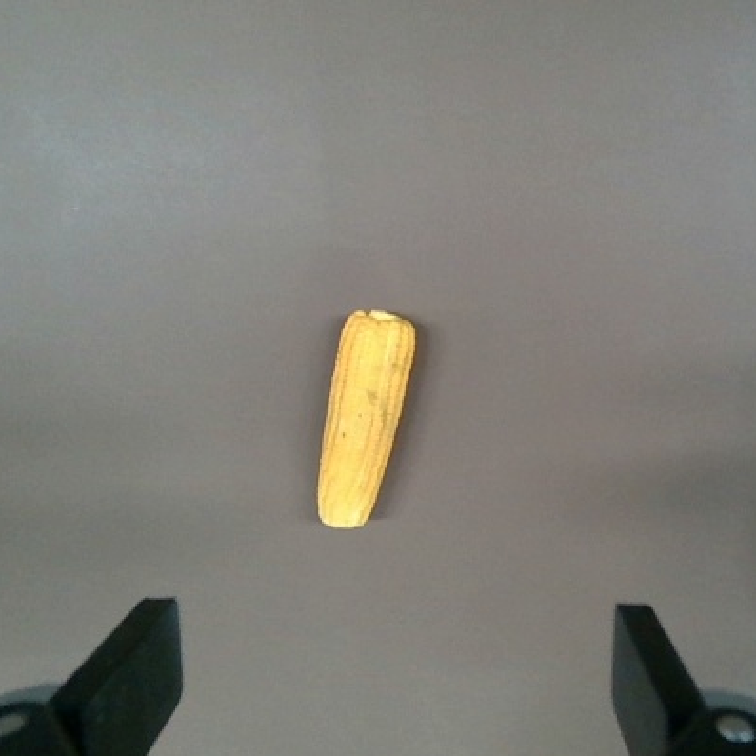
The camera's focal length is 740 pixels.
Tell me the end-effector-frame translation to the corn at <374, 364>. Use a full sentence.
The hand-frame displacement from the fingertips to the corn at <374, 364> is 1.5 inches to the left, 0.5 inches up and 13.2 inches forward.
